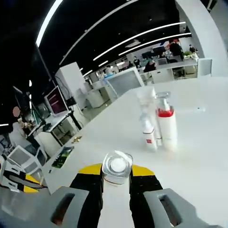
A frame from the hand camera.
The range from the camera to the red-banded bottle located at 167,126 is 0.7 ft.
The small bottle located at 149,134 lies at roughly 0.8 ft from the camera.
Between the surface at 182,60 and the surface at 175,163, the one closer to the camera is the surface at 175,163.
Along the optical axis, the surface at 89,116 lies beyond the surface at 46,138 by 6.3 ft.
